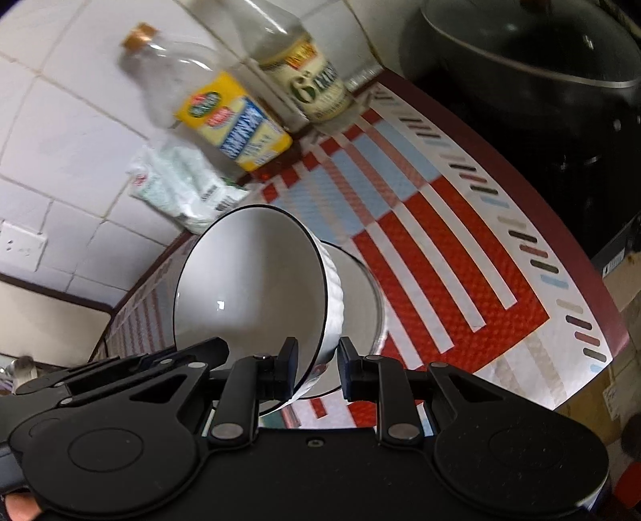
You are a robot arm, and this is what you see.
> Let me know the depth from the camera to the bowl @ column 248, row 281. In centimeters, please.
18.7
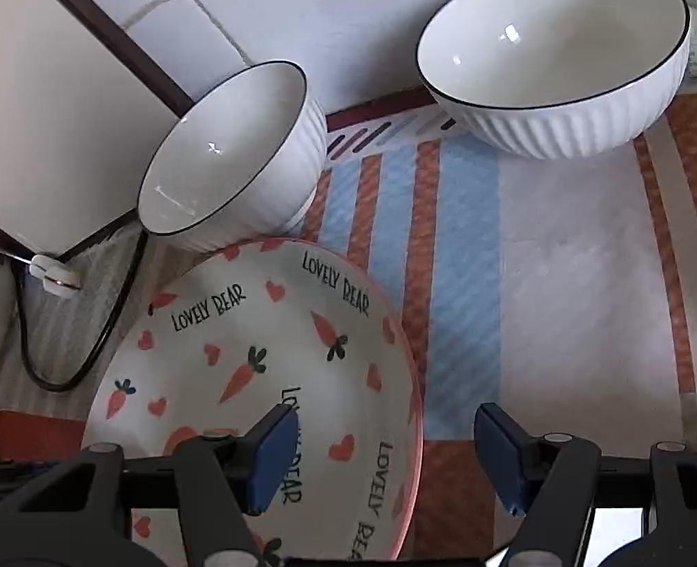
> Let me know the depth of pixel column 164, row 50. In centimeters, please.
29.3
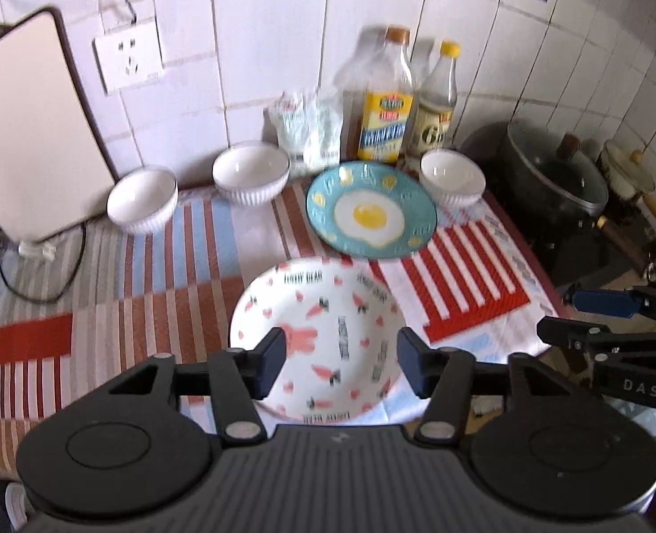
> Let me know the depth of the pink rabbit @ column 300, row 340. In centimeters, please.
37.6
